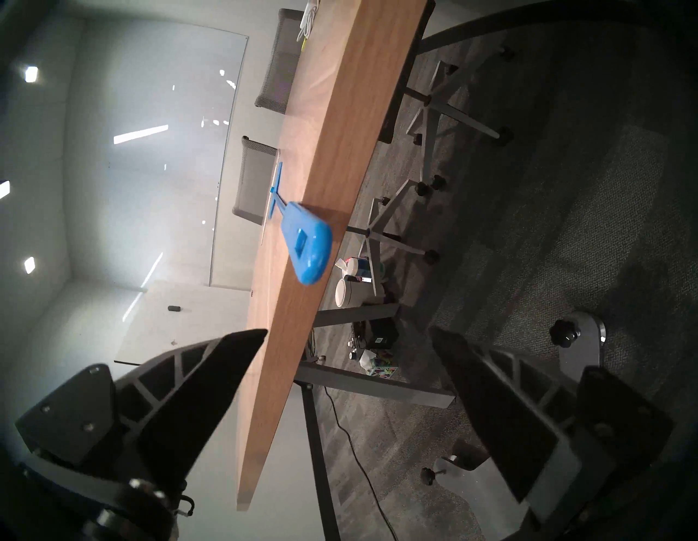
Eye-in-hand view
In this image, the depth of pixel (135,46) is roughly 189.7 centimetres.
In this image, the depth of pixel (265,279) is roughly 35.5 centimetres.
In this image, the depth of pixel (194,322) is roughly 255.1 centimetres.
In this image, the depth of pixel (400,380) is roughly 127.9 centimetres.
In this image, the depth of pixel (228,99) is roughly 238.8 centimetres.
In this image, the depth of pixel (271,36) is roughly 218.7 centimetres.
